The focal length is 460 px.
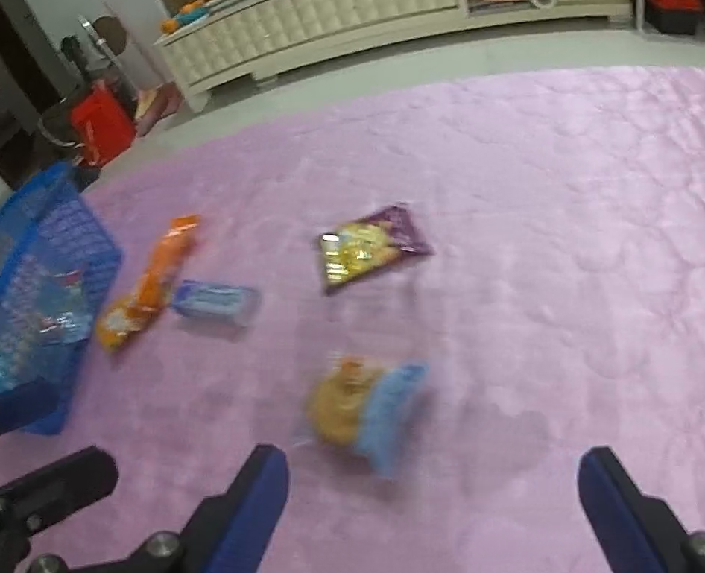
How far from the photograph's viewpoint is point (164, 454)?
290 mm

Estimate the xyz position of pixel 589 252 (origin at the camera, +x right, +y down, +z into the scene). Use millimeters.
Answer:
(149, -24, 262)

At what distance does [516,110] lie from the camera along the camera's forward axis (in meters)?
0.373

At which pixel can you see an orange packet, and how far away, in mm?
[151, 290], 381 mm

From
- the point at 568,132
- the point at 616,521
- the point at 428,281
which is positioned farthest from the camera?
the point at 568,132

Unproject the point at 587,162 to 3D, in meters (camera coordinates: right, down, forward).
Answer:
(0.176, -0.100, 0.309)

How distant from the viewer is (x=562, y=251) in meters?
0.270

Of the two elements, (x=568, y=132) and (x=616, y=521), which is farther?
(x=568, y=132)

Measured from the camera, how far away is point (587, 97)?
1.169ft

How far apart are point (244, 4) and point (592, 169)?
1.501 metres

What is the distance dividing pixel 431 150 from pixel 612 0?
4.575 feet

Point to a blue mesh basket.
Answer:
[36,226]

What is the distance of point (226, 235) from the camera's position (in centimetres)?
40.6

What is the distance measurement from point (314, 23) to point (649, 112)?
1394 mm

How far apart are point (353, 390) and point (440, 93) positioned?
324 millimetres

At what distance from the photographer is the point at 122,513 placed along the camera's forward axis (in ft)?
0.900

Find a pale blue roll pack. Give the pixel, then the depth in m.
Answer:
(215,301), 0.331 m

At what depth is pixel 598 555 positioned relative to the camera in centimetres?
16.3

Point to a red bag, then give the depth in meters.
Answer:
(99, 122), 1.735 meters

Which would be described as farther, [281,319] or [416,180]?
[416,180]

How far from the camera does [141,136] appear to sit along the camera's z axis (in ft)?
6.171
